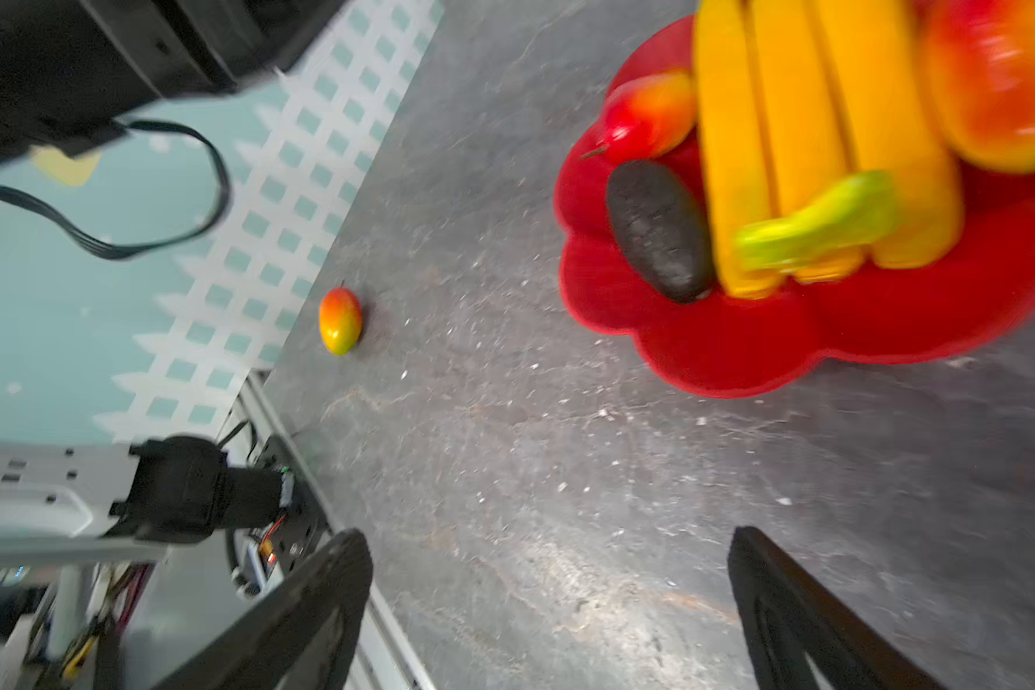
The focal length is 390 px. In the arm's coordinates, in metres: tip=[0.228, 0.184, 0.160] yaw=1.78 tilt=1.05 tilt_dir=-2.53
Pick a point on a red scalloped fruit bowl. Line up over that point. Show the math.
Red scalloped fruit bowl: pixel (723, 347)
Spot straight below the gripper: (707, 546)
Error right in the image: about 0.032 m
Error up in the image: about 0.088 m
Image right, in the arm's axes = (cos(yaw), sin(yaw)) = (cos(1.78), sin(1.78)) = (-0.208, 0.978)
Image up, in the arm's axes = (-sin(yaw), cos(yaw)) = (-0.978, -0.208)
Move = error right * image right + error up * image up = 0.032 * (-0.208, 0.978) + 0.088 * (-0.978, -0.208) = (-0.093, 0.013) m
Goal = tip + move = (0.228, 0.184) + (-0.093, 0.013) = (0.135, 0.197) m
Length of the move = sqrt((-0.093)^2 + 0.013^2) = 0.094 m
Lined up before moving (within 0.02 m)? 0.094 >= 0.02, so no
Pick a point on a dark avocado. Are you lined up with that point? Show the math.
Dark avocado: pixel (657, 219)
Spot straight below the gripper: (707, 546)
Error right in the image: about 0.014 m, ignoring height (the point only appears left of the landing spot because of the viewpoint)
Error up in the image: about 0.159 m
Image right, in the arm's axes = (cos(yaw), sin(yaw)) = (cos(1.78), sin(1.78)) = (-0.208, 0.978)
Image up, in the arm's axes = (-sin(yaw), cos(yaw)) = (-0.978, -0.208)
Move = error right * image right + error up * image up = 0.014 * (-0.208, 0.978) + 0.159 * (-0.978, -0.208) = (-0.158, -0.019) m
Goal = tip + move = (0.228, 0.184) + (-0.158, -0.019) = (0.070, 0.165) m
Length of the move = sqrt((-0.158)^2 + (-0.019)^2) = 0.159 m
Lined up (within 0.02 m)? 0.159 >= 0.02, so no
